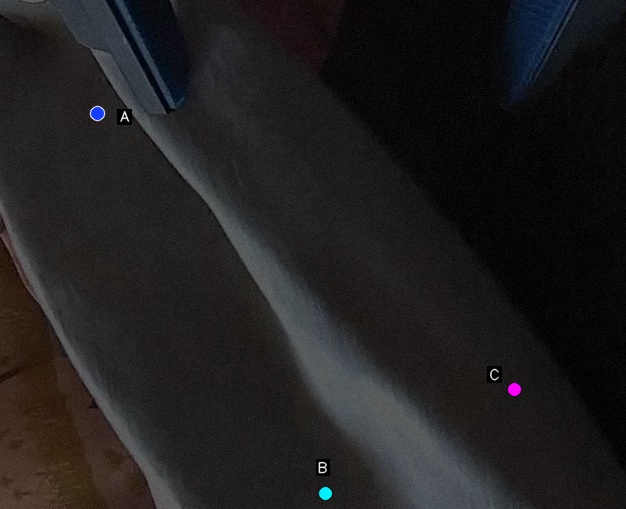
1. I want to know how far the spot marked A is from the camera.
About 13.8 cm.
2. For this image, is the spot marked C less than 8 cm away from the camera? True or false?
False.
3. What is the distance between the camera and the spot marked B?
About 12.2 cm.
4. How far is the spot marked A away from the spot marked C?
About 11.3 cm.
